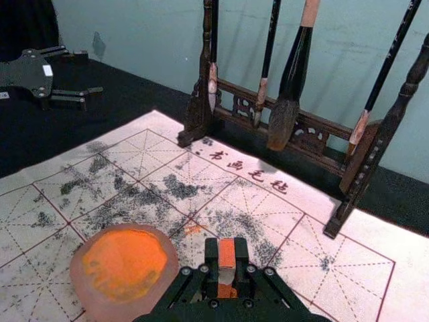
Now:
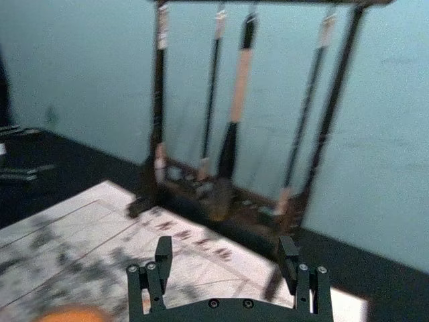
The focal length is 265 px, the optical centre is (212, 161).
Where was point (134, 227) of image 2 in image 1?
[186, 155]
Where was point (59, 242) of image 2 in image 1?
[115, 167]
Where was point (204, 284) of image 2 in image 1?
[259, 215]
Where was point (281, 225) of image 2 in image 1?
[354, 157]
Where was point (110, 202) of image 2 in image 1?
[160, 131]
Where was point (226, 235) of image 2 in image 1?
[284, 168]
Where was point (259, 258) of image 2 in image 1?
[320, 193]
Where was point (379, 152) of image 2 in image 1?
out of view
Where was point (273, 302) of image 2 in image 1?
[335, 237]
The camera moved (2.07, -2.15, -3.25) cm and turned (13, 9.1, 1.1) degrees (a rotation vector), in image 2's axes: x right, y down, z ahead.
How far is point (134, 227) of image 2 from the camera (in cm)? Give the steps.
In image 1: (186, 155)
Lens distortion: small
With the camera's turn undone = (186, 155) rotated by (-13, -9.1, -1.1) degrees = (142, 218)
Parallax in y = 218 - 227 = -9 px, too small to triangulate
Estimated depth: about 42.4 cm
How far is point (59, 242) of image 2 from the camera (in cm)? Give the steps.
In image 1: (115, 167)
Lens distortion: small
With the camera's turn undone = (115, 167) rotated by (-13, -9.1, -1.1) degrees = (60, 234)
Parallax in y = 234 - 242 = -8 px, too small to triangulate
Estimated depth: about 37.7 cm
